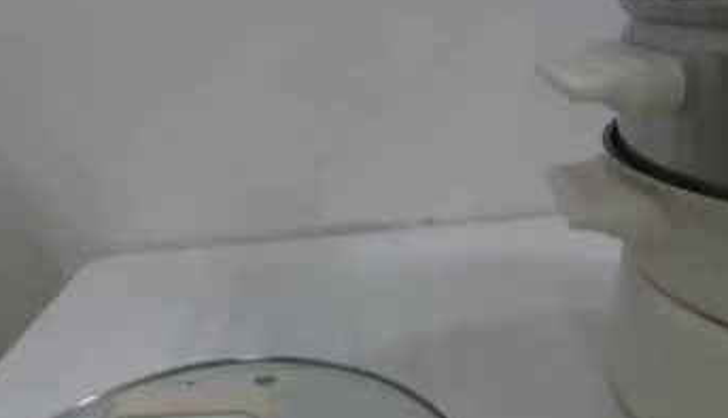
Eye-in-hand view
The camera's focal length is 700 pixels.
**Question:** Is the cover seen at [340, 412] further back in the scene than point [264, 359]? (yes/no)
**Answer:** no

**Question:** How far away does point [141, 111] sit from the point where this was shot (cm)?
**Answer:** The depth is 66.9 cm.

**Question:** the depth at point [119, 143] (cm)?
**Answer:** It's roughly 67.8 cm from the lens.

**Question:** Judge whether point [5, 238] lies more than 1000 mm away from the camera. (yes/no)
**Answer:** no

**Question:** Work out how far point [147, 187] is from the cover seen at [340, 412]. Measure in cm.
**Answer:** Just about 37.8 cm.

